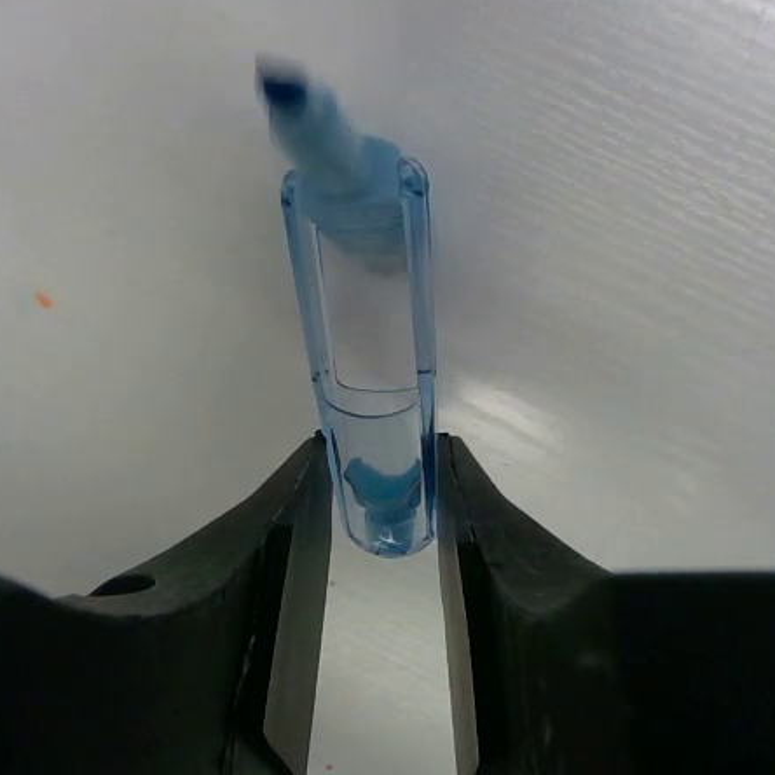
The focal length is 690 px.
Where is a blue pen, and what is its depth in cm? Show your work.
Location: (355, 198)
Opposite edges: (336, 97), (419, 549)
Size in the image = √((419 − 336)² + (549 − 97)²) = 460 px
Real size ≈ 10.8 cm
Distance from the camera = focal length × real size / size in the image = 690 × 10.8 / 460 = 16.2 cm
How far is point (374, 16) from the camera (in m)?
0.147
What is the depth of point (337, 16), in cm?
14.7
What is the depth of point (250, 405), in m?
0.188
